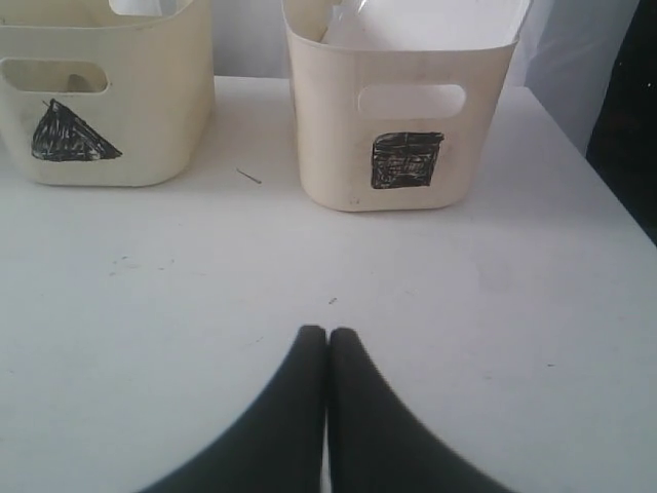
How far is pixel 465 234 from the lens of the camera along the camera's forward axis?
0.424 metres

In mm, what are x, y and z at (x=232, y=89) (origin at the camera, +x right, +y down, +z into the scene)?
(-125, -178, 668)

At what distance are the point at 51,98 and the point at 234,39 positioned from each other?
399mm

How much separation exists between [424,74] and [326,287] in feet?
0.529

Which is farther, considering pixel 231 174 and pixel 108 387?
pixel 231 174

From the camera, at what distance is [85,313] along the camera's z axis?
1.107 feet

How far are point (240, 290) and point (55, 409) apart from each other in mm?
130

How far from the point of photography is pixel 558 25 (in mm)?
658

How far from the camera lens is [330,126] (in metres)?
0.380

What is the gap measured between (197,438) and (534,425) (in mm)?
182

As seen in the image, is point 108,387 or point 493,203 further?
point 493,203

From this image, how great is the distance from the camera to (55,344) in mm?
316

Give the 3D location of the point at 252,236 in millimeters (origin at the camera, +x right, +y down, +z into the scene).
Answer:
(-61, 9, 413)

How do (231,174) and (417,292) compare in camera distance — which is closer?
(417,292)

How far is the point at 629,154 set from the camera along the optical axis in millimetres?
756

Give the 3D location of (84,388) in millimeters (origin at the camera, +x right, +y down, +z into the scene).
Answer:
(-138, 93, 291)

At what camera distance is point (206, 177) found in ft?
1.600

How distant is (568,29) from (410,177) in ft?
1.338

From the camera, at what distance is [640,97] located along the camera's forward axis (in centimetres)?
71.3

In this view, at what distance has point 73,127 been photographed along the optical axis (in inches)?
15.62

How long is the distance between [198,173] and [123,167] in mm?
76
